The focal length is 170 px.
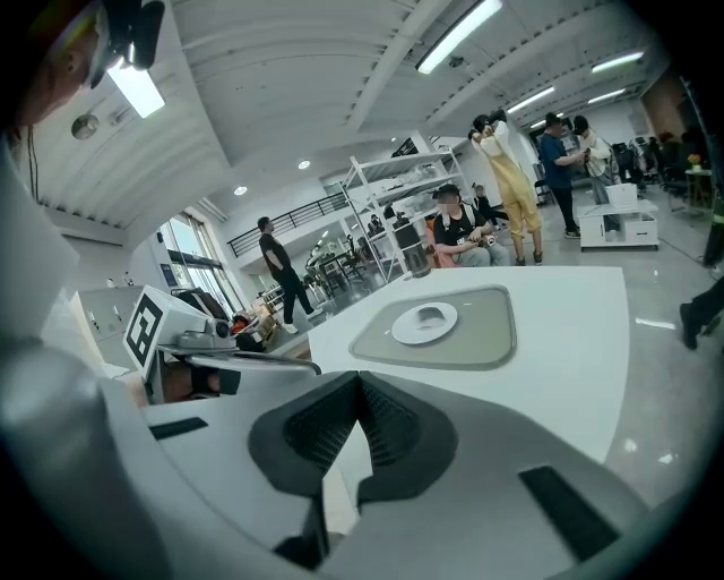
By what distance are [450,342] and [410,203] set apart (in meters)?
2.68

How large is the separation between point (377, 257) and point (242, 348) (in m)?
2.34

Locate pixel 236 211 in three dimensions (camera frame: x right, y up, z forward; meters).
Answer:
(-5.005, 3.036, 5.692)

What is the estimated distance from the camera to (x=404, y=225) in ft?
2.11

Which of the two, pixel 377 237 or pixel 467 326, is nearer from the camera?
pixel 467 326

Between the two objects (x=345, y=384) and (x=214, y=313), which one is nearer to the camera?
(x=345, y=384)

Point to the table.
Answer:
[566,340]

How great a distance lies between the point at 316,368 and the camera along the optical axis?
0.451ft

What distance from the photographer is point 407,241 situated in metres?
0.66

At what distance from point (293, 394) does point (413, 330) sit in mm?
344

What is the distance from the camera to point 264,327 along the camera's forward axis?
2659 mm

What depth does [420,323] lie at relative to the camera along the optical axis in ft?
1.22

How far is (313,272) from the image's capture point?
3571mm

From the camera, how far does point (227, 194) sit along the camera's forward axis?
523.2 cm

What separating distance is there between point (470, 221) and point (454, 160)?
190.0 centimetres

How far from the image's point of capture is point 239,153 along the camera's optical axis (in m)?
1.65

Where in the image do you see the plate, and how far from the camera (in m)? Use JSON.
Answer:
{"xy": [410, 329], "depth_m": 0.385}

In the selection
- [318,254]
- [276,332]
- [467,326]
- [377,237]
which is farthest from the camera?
[318,254]

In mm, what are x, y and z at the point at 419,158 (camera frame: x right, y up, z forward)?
(874, 1936, 2151)
